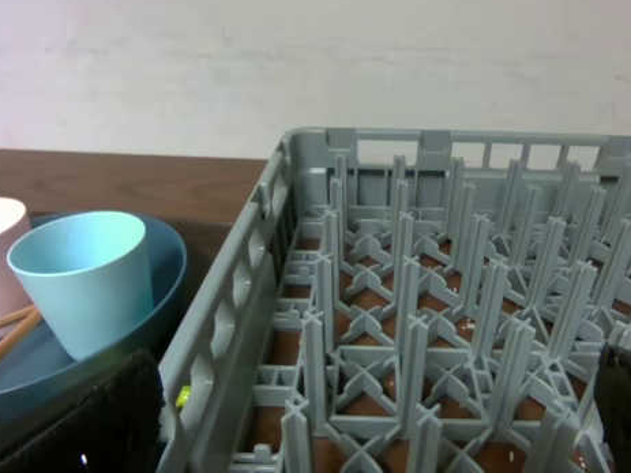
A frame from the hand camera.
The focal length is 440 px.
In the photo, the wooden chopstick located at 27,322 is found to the left of the gripper.
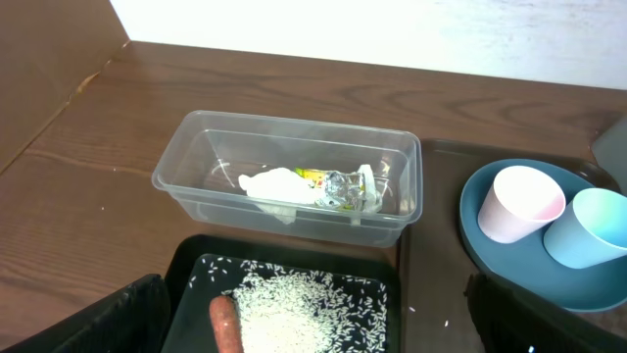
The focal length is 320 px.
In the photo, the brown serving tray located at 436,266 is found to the right of the gripper.
